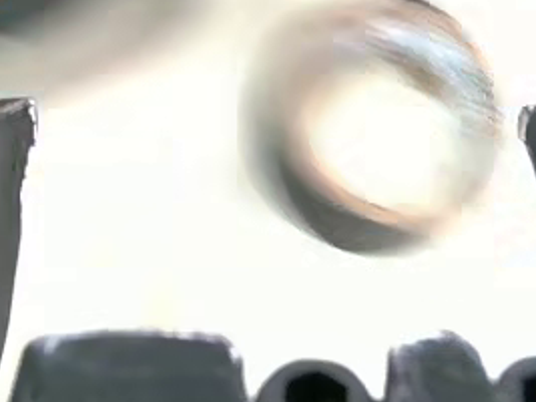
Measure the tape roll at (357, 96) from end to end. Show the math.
Physical size ≈ 5.3 cm
Opposite edges: (297, 23), (454, 213)
Size in the image = √((454 − 297)² + (213 − 23)²) = 246 px
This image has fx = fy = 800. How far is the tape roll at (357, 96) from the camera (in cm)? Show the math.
Depth = focal length × physical size / size in the image = 800 × 5.3 / 246 = 17.2 cm
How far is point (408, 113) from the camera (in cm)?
17.1
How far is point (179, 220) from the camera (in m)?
0.15
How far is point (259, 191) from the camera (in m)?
0.16
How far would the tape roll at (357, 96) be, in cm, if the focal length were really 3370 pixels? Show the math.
Depth = focal length × physical size / size in the image = 3370 × 5.3 / 246 = 72.6 cm
